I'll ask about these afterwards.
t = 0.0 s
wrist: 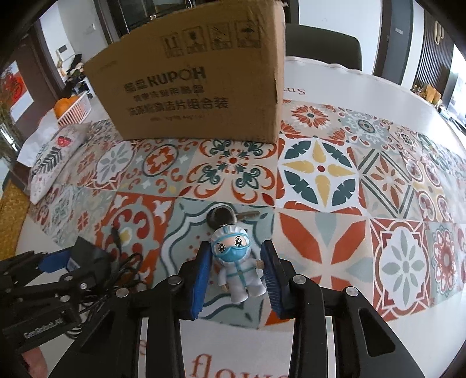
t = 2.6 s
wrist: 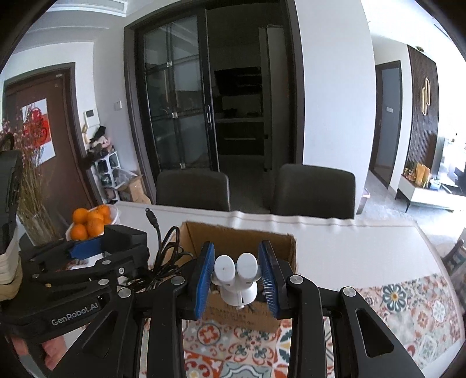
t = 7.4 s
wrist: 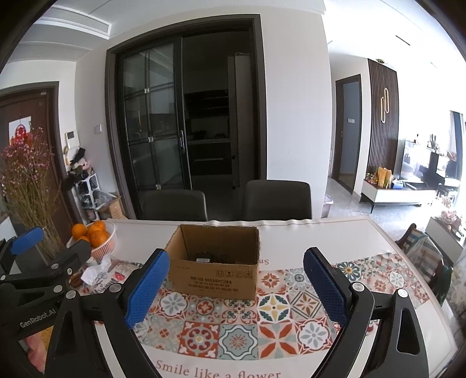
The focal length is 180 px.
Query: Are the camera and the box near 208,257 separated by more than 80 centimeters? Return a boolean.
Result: False
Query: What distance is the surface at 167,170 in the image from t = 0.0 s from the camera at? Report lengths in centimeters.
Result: 18.8 centimeters.
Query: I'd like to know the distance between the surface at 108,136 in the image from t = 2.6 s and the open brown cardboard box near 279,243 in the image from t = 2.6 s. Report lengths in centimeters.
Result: 210.6 centimeters.
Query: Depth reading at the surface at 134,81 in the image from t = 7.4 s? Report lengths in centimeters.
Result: 129.3 centimeters.
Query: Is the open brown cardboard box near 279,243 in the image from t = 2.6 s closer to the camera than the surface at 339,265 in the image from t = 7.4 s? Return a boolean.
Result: True
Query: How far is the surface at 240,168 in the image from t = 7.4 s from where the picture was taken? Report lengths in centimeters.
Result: 179.6 centimeters.
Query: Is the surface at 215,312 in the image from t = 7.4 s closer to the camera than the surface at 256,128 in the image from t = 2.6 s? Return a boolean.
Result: True
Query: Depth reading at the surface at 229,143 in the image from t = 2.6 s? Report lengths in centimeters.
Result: 333.8 centimeters.
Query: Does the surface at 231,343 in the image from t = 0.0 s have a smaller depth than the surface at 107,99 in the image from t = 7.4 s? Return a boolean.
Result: True
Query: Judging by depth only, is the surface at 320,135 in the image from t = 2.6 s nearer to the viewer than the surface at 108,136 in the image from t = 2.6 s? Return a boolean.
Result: True
